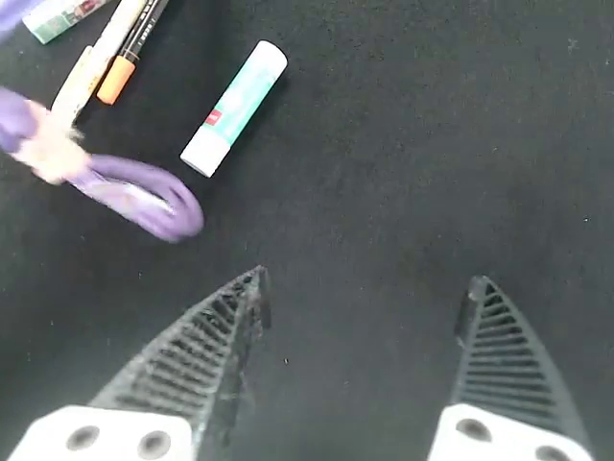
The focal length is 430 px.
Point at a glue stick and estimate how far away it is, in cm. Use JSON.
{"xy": [232, 108], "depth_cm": 23.3}
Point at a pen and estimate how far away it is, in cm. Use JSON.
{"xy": [97, 53], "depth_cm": 23.9}
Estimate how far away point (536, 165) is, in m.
0.273
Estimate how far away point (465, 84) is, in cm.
27.1
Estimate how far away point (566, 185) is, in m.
0.275
